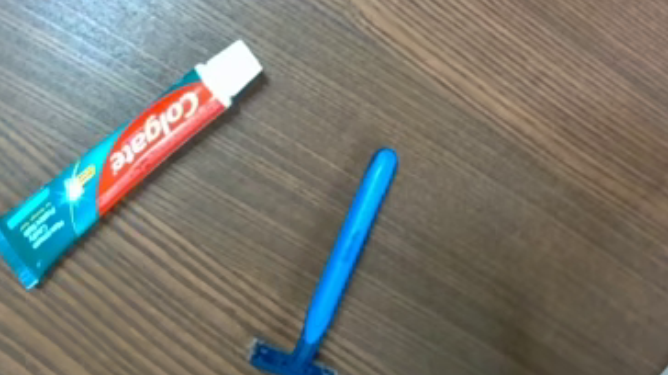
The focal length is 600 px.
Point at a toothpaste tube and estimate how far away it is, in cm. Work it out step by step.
Pixel: (33, 234)
Opposite edges: (6, 260), (243, 43)
Span in pixels = √((243 − 6)² + (260 − 43)²) = 321 px
Actual span ≈ 14.2 cm
Distance = focal length × actual span ÷ span in pixels = 600 × 14.2 ÷ 321 = 26.5 cm
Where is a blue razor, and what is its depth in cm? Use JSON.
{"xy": [290, 364], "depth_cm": 26.8}
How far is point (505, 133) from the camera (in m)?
0.27
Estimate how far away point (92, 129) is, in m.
0.27
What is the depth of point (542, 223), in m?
0.27
